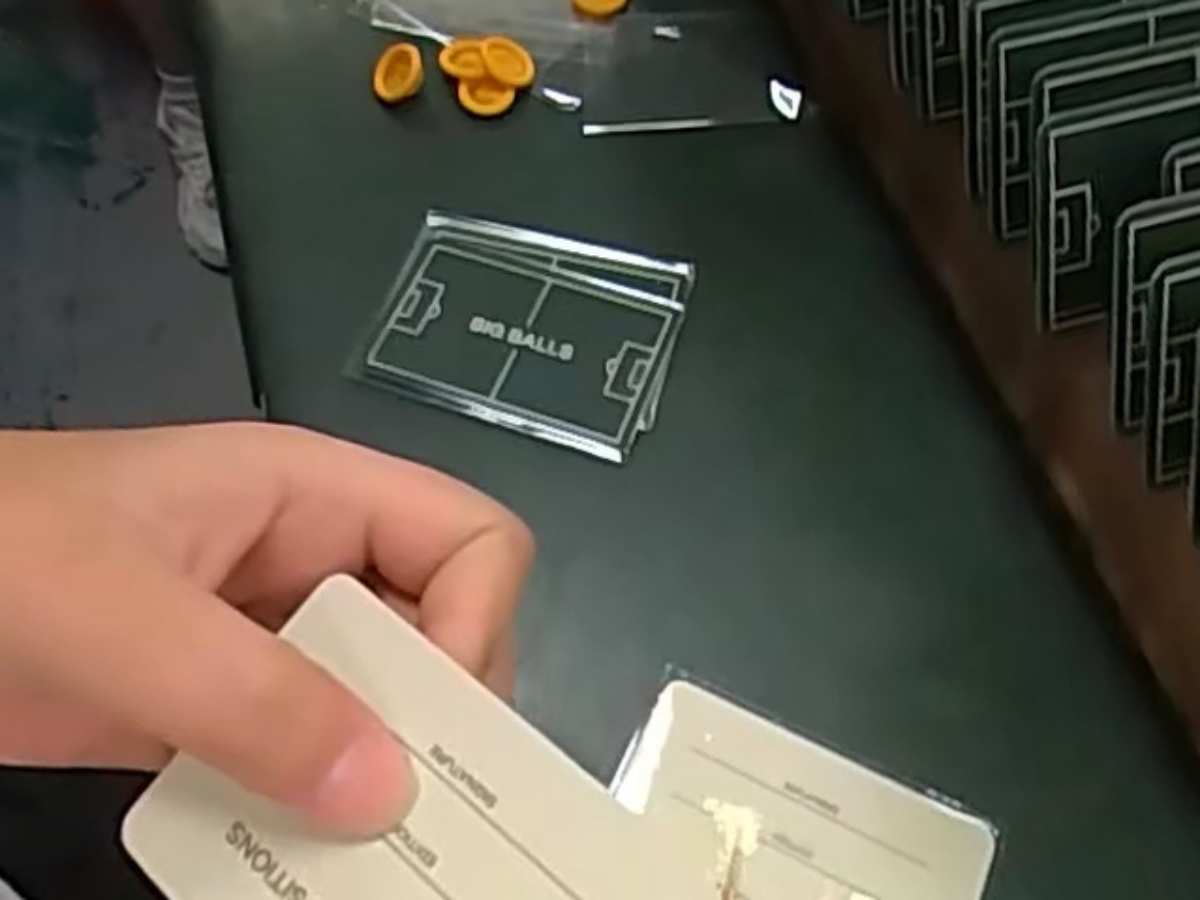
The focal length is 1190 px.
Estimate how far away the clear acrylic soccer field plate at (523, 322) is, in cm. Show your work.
Endpoints: (392, 286), (668, 372)
True size ≈ 8.7 cm
Size in the image = √((668 - 392)² + (372 - 286)²) = 289 px
Distance = focal length · true size / size in the image = 1190 · 8.7 / 289 = 35.8 cm
